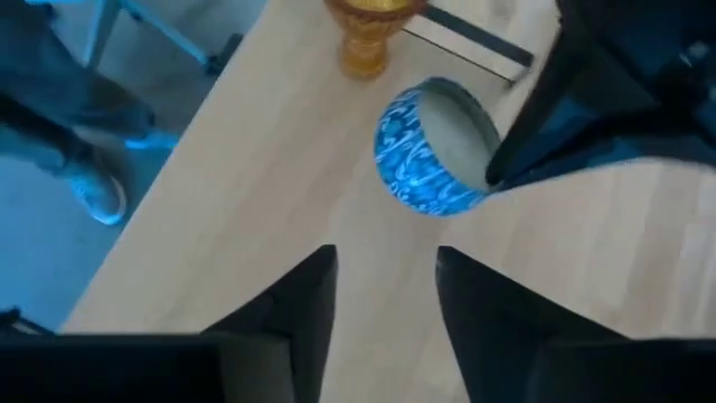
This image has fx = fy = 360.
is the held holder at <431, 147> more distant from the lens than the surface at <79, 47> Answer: Nope
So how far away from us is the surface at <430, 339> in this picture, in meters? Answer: 0.383 m
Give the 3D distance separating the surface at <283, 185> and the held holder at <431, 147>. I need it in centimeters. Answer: 14.0 cm
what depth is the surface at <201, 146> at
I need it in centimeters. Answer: 25.7 cm
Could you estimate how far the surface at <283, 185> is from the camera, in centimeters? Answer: 25.6 cm
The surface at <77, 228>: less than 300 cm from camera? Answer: Yep
